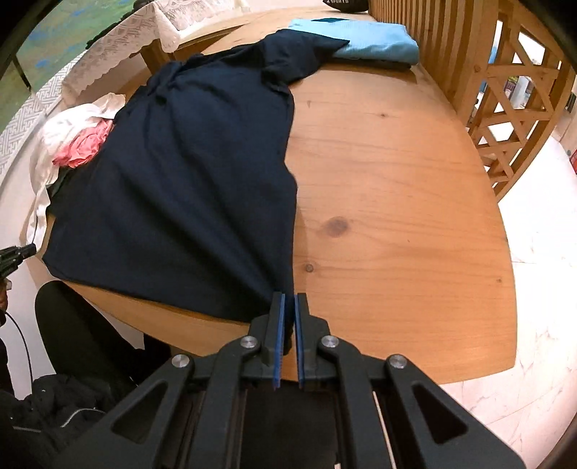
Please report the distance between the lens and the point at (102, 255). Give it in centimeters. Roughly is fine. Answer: 19 cm.
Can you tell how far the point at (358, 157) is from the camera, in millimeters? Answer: 242 mm.
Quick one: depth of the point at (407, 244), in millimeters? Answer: 192 mm.
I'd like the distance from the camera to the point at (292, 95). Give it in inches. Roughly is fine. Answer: 12 in.
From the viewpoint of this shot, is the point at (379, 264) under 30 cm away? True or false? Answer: True.
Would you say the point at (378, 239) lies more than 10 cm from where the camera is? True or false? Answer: True.
